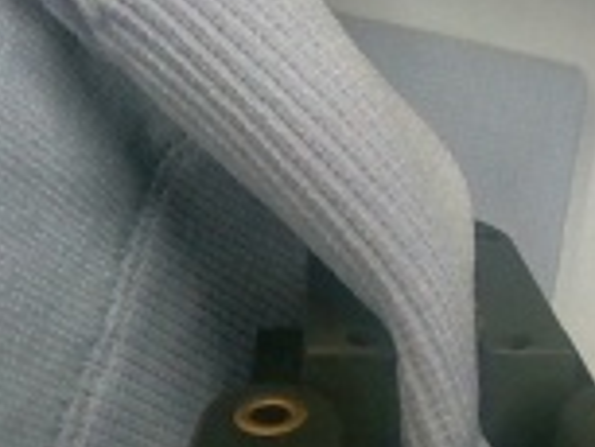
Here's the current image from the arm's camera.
Seen from the camera, the spot at (593, 176) lies at a depth of 15 centimetres.
From where the picture was taken, the spot at (546, 137) is about 15 centimetres away.
Depth-wise, of the spot at (316, 137) and the spot at (515, 13), the nearer is the spot at (316, 137).
Measured from the camera, the farther of the spot at (585, 48) and the spot at (511, 413) is the spot at (585, 48).
